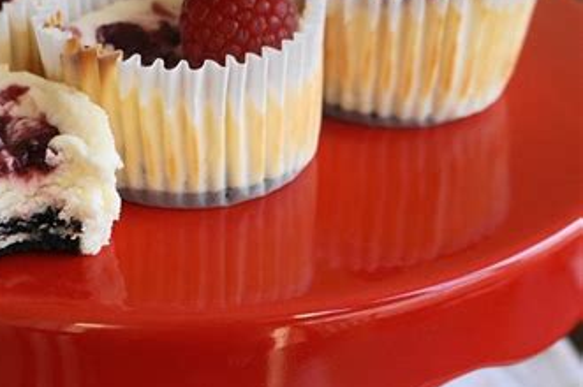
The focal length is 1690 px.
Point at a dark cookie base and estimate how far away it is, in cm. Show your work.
Position in the image: (206, 196)
Endpoints: (124, 199), (305, 167)
Apparent size = √((305 - 124)² + (199 - 167)²) = 184 px
Real size ≈ 4.1 cm
Depth = focal length × real size / apparent size = 1690 × 4.1 / 184 = 37.7 cm
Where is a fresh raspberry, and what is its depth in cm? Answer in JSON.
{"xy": [236, 7], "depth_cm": 36.0}
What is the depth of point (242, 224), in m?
0.36
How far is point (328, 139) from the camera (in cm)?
39.7
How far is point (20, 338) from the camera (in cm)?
32.9
